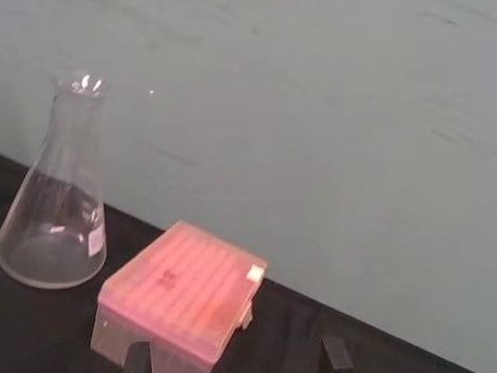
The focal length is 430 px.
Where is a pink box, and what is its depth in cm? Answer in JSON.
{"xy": [180, 296], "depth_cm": 28.6}
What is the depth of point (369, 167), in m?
0.622
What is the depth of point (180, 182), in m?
0.736
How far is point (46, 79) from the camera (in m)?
0.762
